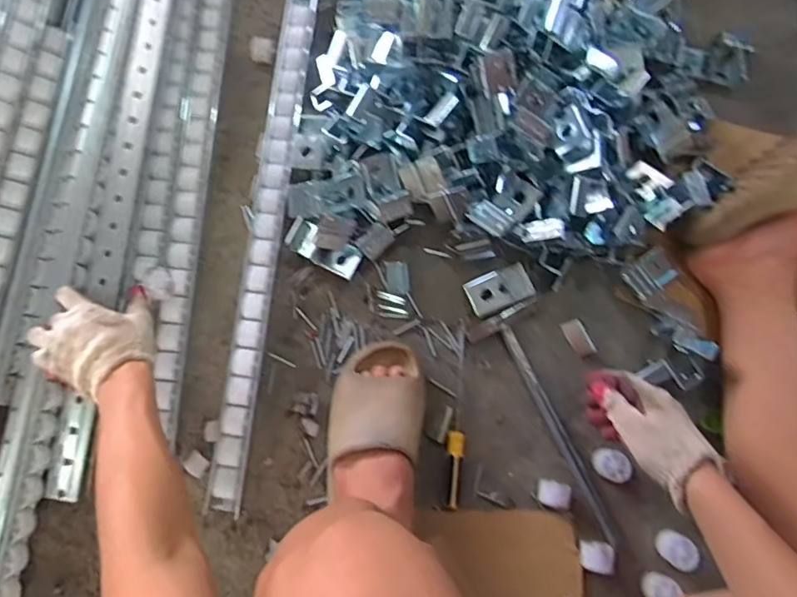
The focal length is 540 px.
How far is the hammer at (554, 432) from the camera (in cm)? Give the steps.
Opposite edges: (529, 300), (616, 549)
Real span parallel to the image plane ~ 33.5 cm
Apparent span = sqrt((616 - 529)**2 + (549 - 300)**2) = 264 px
Distance from the camera = focal length * real span / apparent span = 540 * 33.5 / 264 = 68.5 cm
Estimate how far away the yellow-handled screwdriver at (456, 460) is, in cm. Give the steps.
Opposite edges: (456, 430), (456, 510)
Real span parallel to the image plane ~ 9.9 cm
Apparent span = 510 - 430 = 80 px
Distance from the camera = focal length * real span / apparent span = 540 * 9.9 / 80 = 66.8 cm
